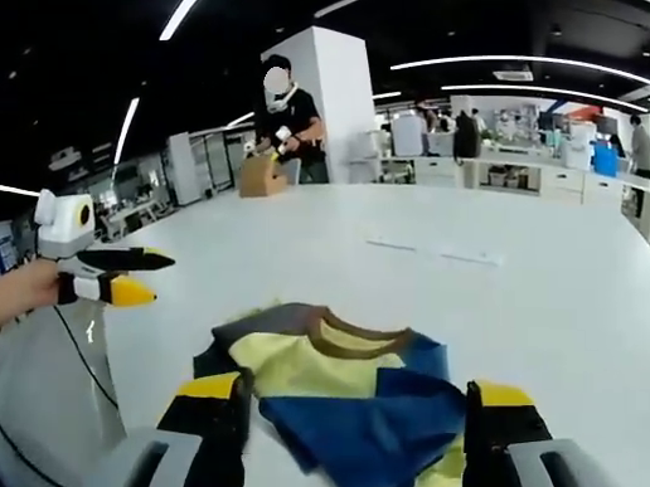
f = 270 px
1. What distance is the person @ (287, 120) from the camera at? Tell me briefly.
151.0 cm from the camera.
2. What is the depth value of the cardboard box @ (261, 174)? Tell me briefly.
Depth: 135.8 cm.
3. Does the spot at (266, 181) lie beyond 180 cm of the camera?
nope
4. From where this photo was taken, how far away is the spot at (427, 171)? Tell me briefly.
217.9 cm.
5. Is the spot at (436, 388) nearer to the point the photo was taken from than the shirt @ (340, 389)?
yep
6. What depth does the camera see the spot at (507, 269) at? Tell me briefly.
Somewhere near 37.9 cm.
7. Is it more than 7.6 cm from the camera to the spot at (459, 444)?
yep
